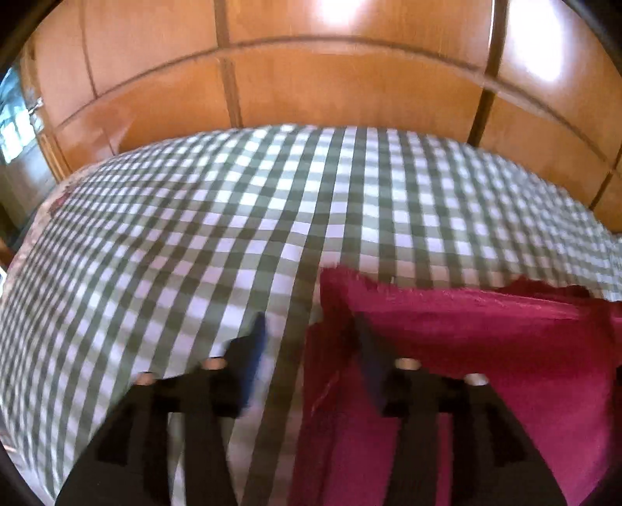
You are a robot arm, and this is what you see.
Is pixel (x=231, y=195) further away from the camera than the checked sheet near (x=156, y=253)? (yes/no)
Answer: yes
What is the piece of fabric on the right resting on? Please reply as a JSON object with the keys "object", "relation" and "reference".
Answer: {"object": "red cloth", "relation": "on", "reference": "checked sheet"}
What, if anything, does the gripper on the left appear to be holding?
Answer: Nothing
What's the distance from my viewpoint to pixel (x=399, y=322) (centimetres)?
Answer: 13.1cm
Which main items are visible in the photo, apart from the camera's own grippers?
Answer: Checked sheet, red cloth, wooden panelling
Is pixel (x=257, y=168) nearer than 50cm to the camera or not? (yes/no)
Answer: yes
